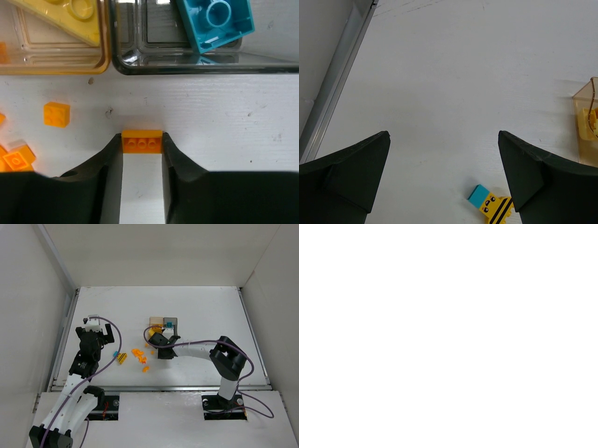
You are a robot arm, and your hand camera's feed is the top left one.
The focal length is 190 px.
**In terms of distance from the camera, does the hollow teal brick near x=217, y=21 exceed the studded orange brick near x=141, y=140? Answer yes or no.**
no

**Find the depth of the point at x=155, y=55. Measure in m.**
0.127 m

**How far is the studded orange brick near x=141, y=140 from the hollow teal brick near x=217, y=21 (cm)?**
9.4 cm

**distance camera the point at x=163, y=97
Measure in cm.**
14.0 cm

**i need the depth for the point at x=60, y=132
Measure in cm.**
15.1 cm

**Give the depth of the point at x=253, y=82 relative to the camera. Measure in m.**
0.135 m

